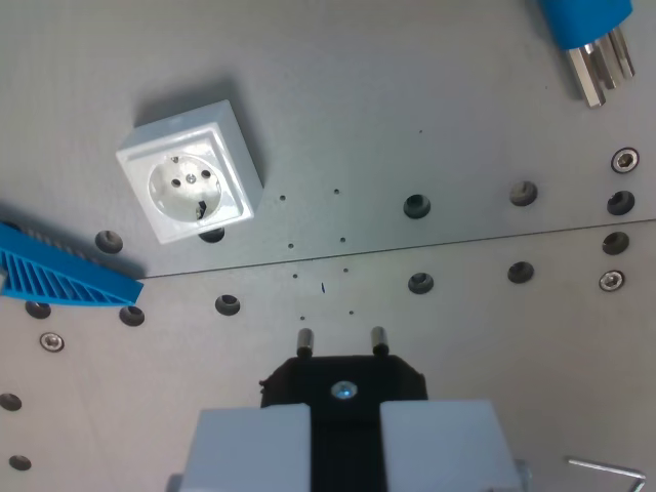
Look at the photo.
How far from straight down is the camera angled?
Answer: Approximately 28°
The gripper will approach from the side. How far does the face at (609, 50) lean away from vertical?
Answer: Approximately 68°
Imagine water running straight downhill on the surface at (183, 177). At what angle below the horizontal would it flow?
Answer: Approximately 13°
